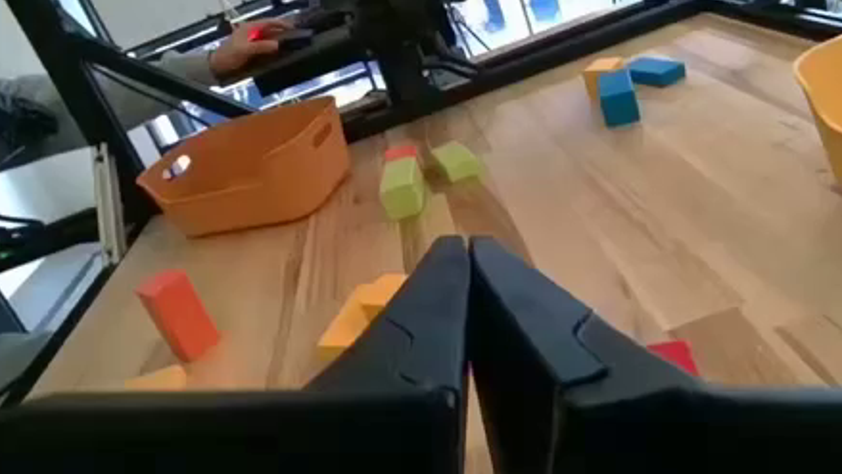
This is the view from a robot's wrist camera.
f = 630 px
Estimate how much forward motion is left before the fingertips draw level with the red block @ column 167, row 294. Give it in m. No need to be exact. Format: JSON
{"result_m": 0.28}
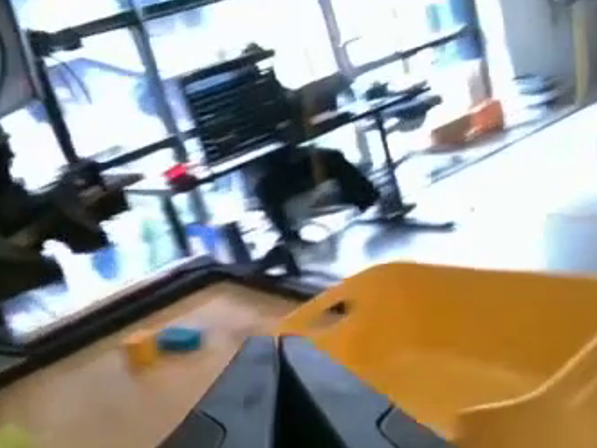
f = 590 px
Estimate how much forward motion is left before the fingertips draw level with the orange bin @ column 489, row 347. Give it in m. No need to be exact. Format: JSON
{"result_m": 0.27}
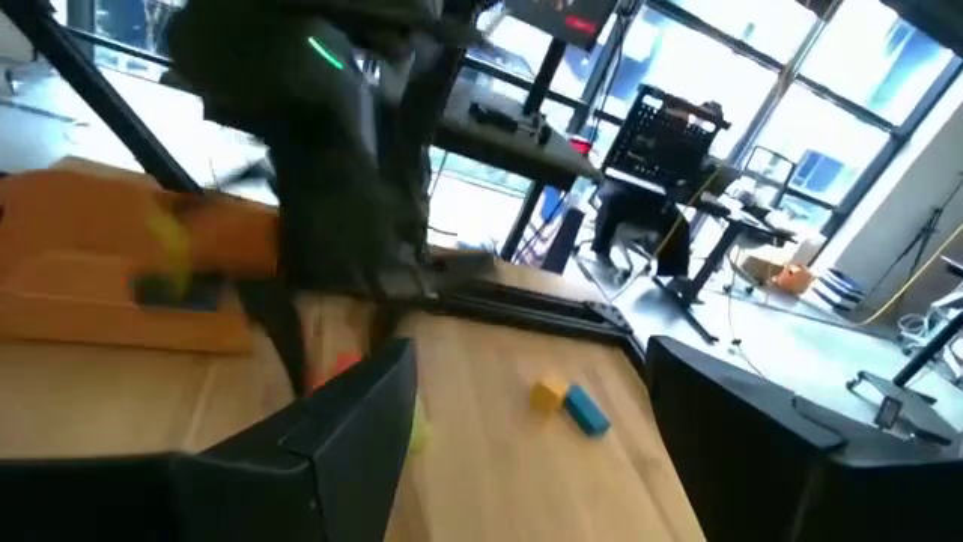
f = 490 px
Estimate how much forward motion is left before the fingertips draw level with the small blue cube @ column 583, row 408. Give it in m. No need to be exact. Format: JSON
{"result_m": 0.34}
